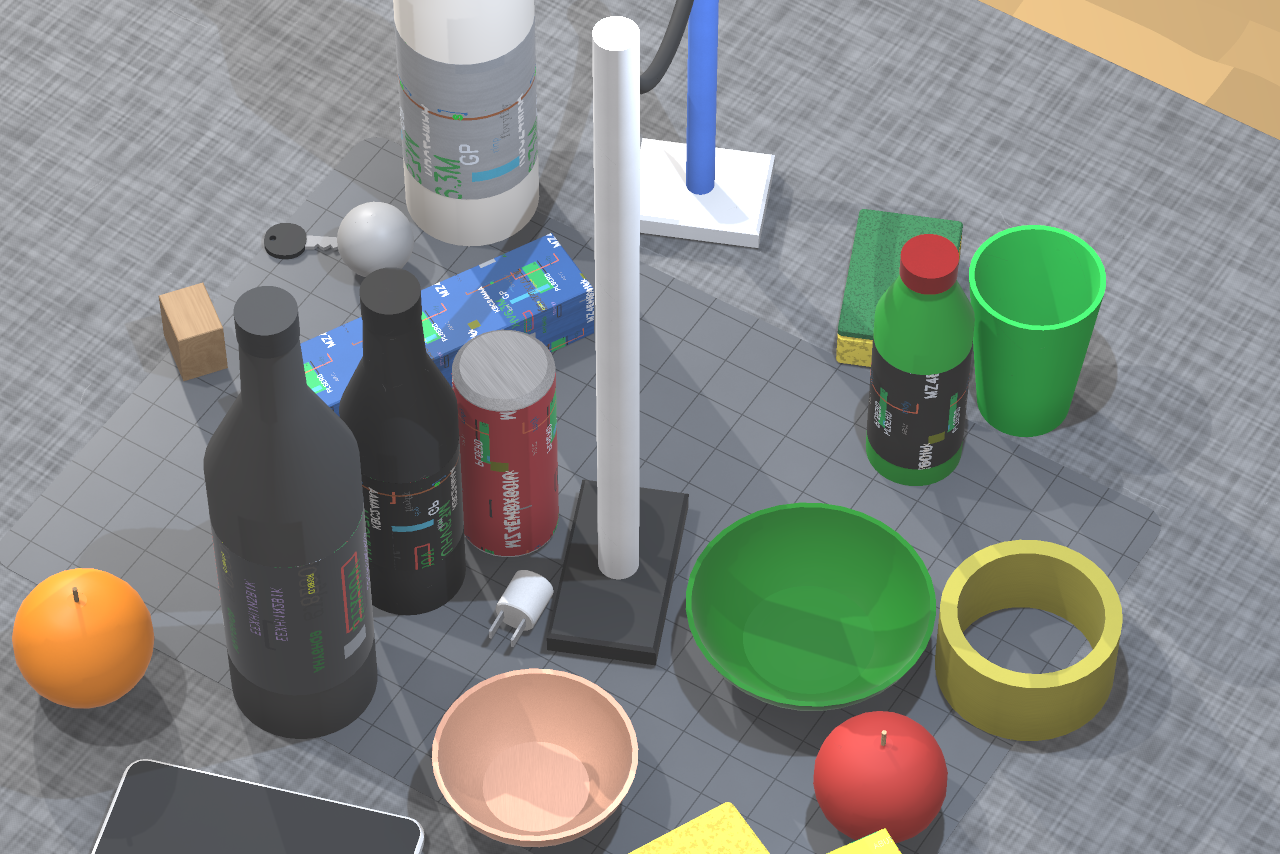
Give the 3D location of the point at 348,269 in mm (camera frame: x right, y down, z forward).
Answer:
(-163, -88, 2413)

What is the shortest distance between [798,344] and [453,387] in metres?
0.26

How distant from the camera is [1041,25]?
337.5cm

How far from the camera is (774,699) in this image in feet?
7.18

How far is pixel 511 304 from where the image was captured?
2345mm

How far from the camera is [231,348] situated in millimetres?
2378

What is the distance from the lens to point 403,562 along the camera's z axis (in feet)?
7.31

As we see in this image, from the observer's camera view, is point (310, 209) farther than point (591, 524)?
Yes

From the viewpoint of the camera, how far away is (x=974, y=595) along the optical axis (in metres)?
2.24

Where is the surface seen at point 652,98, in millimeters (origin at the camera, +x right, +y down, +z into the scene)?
(7, -190, 2493)

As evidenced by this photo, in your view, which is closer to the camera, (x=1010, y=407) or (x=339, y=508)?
(x=339, y=508)

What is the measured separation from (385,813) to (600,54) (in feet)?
1.47

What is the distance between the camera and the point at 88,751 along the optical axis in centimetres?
221.4

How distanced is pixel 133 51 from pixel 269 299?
545 mm

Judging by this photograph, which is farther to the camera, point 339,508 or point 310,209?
point 310,209

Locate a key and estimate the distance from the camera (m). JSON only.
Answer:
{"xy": [294, 241], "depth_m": 2.421}

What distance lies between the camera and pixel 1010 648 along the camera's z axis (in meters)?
2.25

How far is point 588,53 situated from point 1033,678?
53.1cm

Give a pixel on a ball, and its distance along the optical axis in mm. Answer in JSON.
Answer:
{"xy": [375, 238], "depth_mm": 2377}
